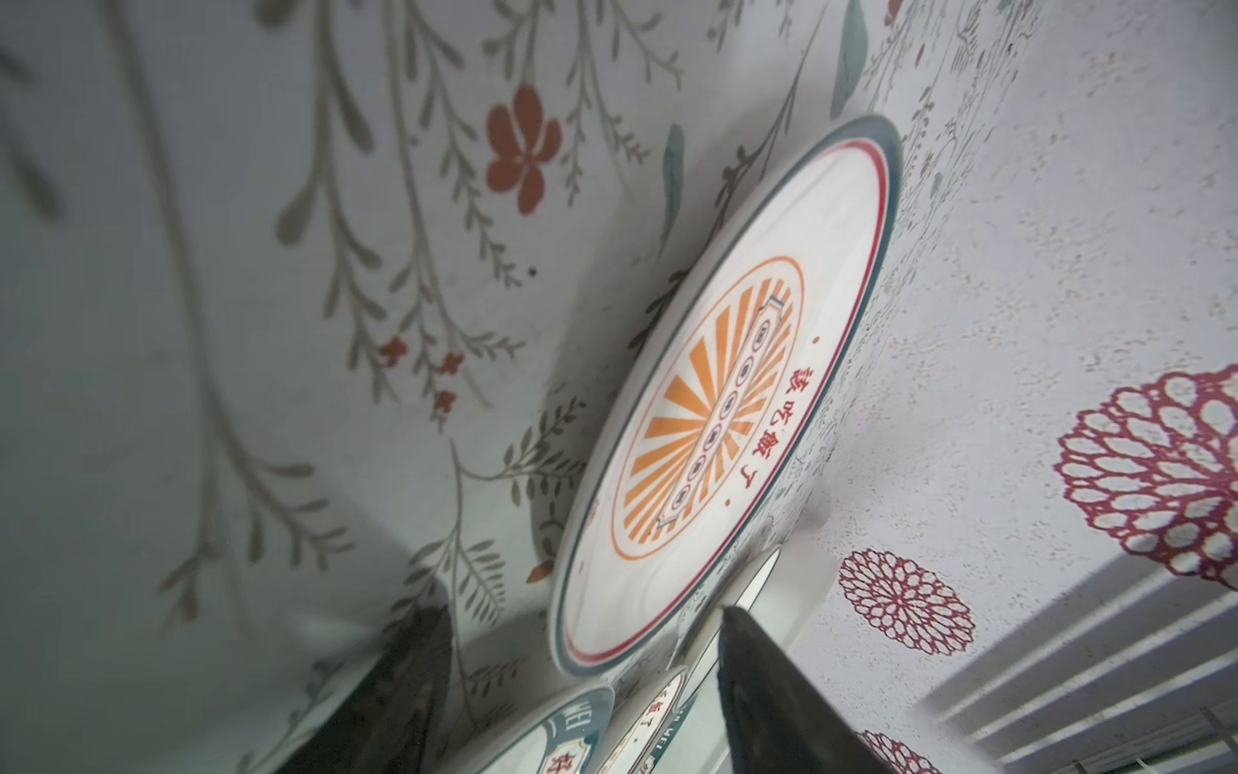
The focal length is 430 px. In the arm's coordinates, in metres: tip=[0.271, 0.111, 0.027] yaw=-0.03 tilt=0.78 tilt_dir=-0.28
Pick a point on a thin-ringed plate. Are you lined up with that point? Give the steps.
Thin-ringed plate: pixel (745, 350)
Where the gripper would land if lowered vertically: (531, 561)
Offset right in the picture: about 0.082 m
Offset up in the picture: about 0.024 m
Picture right, in the arm's axes = (cos(yaw), sin(yaw)) = (cos(-0.03), sin(-0.03)) = (1.000, -0.030)
Picture up, in the arm's axes = (-sin(yaw), cos(yaw)) = (0.030, 1.000)
Move = offset right * picture right + offset up * picture up = 0.082 * (1.000, -0.030) + 0.024 * (0.030, 1.000) = (0.083, 0.022) m
Goal = tip + move = (0.271, 0.111) + (0.083, 0.022) = (0.354, 0.133) m
Length of the move = sqrt(0.083^2 + 0.022^2) = 0.086 m
Lined up (within 0.02 m)? 0.086 >= 0.02, so no
